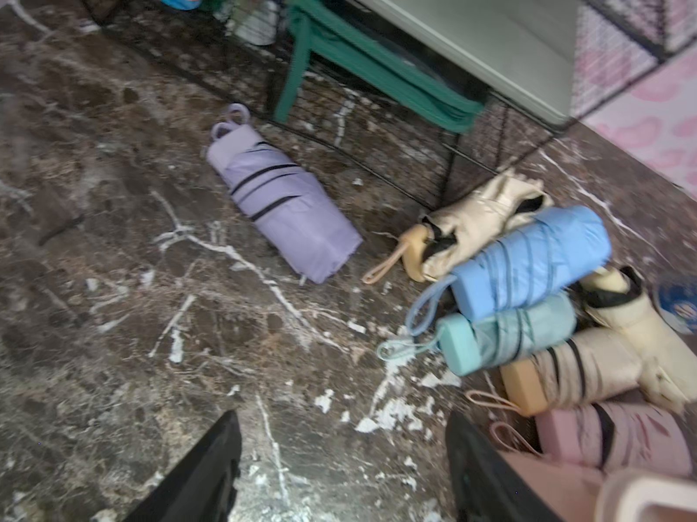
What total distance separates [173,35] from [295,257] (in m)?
0.266

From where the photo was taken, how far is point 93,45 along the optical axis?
28.2cm

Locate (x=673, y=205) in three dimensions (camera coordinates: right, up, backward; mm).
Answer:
(537, 85, -495)

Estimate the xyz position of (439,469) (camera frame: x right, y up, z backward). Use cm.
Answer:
(8.7, -18.7, -28.3)

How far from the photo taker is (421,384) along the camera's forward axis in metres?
0.298

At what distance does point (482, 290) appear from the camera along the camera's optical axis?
0.275m

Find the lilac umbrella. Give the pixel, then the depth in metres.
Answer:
(283, 203), 0.259 metres

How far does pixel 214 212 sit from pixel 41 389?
0.180 m

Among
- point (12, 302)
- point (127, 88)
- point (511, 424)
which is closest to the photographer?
point (12, 302)

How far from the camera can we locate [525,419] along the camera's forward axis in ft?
1.053

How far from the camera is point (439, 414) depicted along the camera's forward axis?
29.5cm

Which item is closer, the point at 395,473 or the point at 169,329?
the point at 169,329

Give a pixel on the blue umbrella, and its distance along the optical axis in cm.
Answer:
(527, 262), 28.0 cm

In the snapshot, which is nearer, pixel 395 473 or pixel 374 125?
pixel 395 473

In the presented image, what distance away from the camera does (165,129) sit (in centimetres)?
28.4

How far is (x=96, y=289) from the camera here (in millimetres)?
237

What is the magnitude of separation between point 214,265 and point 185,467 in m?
0.221

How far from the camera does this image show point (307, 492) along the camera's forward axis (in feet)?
0.811

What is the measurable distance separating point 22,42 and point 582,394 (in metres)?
0.628
